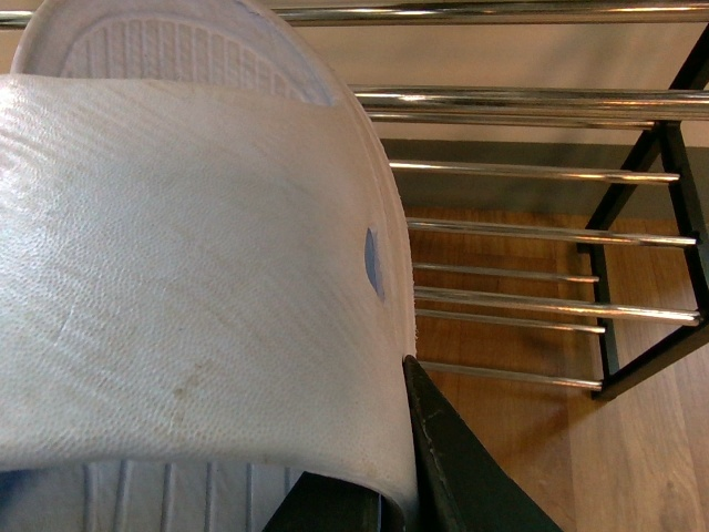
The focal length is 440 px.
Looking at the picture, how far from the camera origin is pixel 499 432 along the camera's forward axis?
520mm

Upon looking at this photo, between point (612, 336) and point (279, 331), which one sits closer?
point (279, 331)

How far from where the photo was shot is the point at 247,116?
2.91 inches

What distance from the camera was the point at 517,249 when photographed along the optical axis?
2.021 ft

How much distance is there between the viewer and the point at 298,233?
0.224 feet

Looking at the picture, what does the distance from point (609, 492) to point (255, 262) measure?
56.5cm

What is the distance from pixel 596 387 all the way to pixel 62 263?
58.5 cm

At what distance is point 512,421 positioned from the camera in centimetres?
52.4

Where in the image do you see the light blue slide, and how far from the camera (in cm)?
(187, 244), 6.2 cm

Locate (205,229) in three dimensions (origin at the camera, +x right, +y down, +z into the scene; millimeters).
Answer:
(-21, -6, 63)

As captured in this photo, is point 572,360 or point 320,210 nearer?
point 320,210

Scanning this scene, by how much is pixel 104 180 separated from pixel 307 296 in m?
0.034

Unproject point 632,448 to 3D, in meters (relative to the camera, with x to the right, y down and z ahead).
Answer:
(0.317, 0.202, 0.500)

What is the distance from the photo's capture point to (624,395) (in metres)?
0.527

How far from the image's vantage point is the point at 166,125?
69 millimetres

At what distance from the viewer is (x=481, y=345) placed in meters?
0.575
